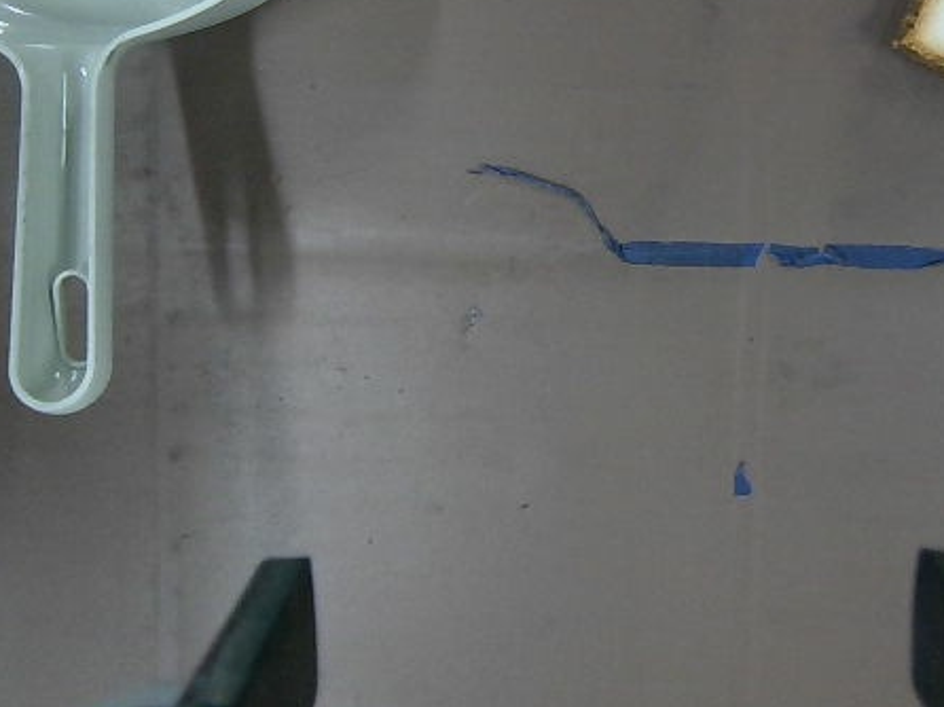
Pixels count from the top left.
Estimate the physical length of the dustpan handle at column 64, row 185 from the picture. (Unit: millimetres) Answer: 128 mm.
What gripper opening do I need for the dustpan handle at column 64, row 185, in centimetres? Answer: 3.1 cm.
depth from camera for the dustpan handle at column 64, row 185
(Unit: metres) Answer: 0.345 m.
